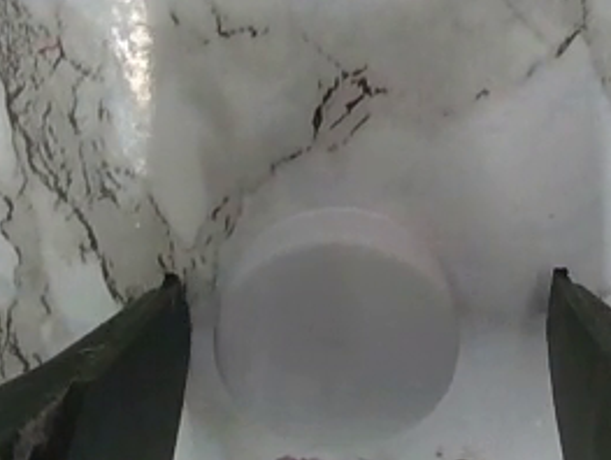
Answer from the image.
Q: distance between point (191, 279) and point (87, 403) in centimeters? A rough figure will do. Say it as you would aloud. Five centimetres
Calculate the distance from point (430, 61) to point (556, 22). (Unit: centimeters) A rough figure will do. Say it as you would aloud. Two centimetres
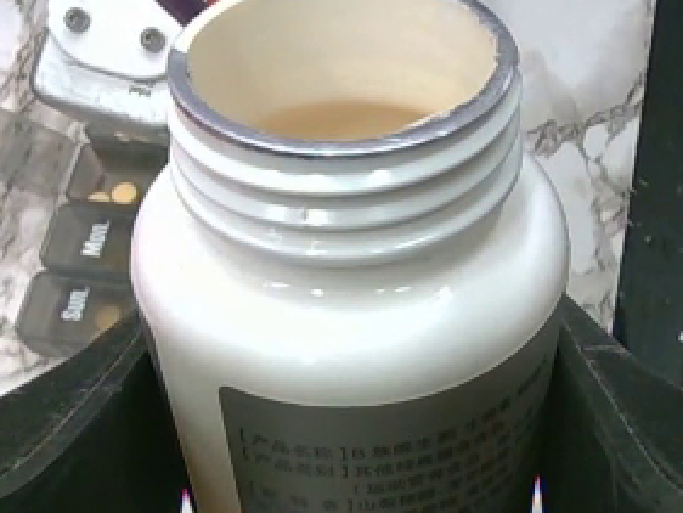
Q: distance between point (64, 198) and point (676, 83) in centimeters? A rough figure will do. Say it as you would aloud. Twenty-six centimetres
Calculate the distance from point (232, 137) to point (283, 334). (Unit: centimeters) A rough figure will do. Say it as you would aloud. Two centimetres
